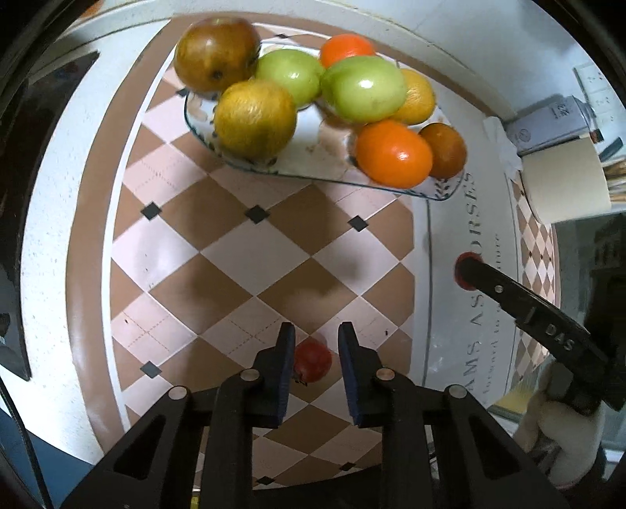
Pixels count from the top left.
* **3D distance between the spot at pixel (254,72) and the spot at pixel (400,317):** 23.6 centimeters
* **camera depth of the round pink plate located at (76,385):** not found
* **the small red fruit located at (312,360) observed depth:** 15.1 centimeters
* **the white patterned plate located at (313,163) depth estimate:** 17.5 centimeters
